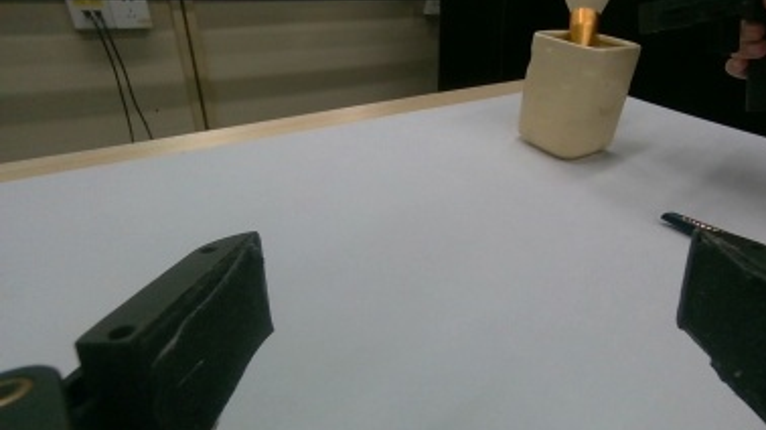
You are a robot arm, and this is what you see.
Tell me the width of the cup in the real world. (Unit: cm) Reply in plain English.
Approximately 9.6 centimetres.

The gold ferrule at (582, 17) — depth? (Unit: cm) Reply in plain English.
Maybe 43.5 centimetres.

